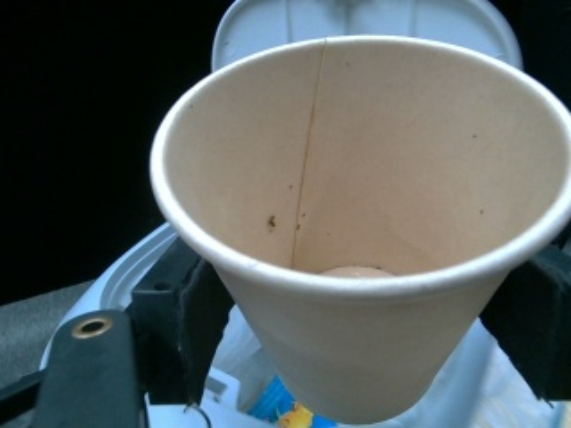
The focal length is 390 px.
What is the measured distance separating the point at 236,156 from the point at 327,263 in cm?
7.1

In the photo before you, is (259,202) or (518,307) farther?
(259,202)

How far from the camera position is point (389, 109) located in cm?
9.7

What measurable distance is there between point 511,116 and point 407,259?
0.068 metres

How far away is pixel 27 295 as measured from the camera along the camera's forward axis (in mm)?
1475

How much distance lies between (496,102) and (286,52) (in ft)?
0.155

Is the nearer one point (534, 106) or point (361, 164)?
point (534, 106)

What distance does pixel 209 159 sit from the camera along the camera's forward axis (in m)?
0.084

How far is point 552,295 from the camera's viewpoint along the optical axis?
0.216 ft

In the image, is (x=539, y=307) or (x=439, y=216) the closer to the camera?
(x=539, y=307)

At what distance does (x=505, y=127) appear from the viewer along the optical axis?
7.5 centimetres

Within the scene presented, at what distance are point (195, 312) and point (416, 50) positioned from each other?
7.4 centimetres

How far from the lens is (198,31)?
50.84 inches

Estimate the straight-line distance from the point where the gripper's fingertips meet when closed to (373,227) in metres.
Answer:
0.025

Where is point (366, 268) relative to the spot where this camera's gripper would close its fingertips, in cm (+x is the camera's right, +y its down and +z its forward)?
(1.4, 1.5, 3.7)

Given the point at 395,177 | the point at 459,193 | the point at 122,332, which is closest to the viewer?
the point at 122,332

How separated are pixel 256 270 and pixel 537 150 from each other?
0.055 m

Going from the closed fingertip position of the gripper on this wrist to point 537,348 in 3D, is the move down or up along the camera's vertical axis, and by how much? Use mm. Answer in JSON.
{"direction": "down", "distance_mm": 20}

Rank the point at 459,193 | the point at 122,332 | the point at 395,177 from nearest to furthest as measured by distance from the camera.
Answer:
the point at 122,332, the point at 459,193, the point at 395,177

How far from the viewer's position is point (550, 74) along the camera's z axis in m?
1.216

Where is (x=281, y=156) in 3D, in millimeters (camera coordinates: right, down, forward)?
(-1, -16, 104)

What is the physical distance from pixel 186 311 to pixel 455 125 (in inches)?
2.77

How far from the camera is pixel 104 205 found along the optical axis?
1.435 meters

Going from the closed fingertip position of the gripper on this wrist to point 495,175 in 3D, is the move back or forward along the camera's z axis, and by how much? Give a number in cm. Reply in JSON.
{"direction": "back", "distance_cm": 3.2}

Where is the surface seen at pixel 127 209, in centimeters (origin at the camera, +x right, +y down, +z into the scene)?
(-57.8, -1.6, 147.6)

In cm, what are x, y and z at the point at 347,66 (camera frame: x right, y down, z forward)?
(1.5, -3.6, 9.3)

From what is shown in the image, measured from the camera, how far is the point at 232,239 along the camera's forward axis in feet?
0.312
